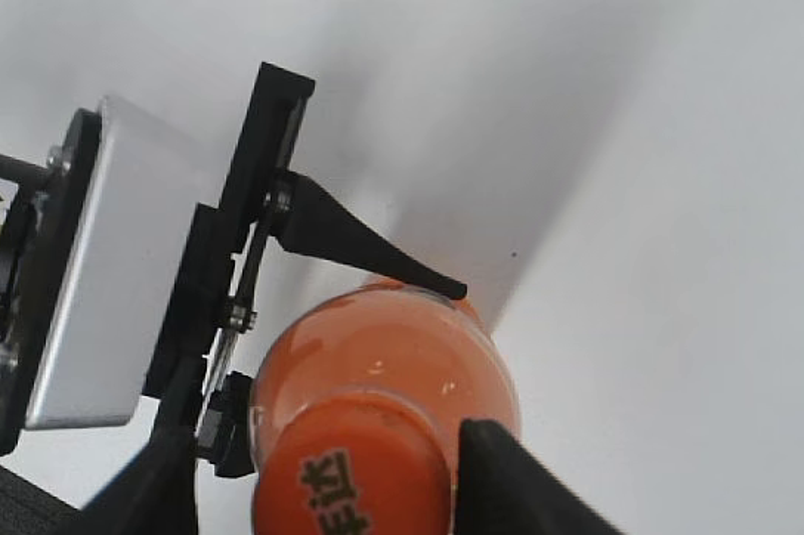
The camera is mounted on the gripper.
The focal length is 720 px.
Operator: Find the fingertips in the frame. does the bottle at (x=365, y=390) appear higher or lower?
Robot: higher
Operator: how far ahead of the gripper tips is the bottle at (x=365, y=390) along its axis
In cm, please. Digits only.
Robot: 0.7
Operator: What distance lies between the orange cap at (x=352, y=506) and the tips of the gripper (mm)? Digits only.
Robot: 15
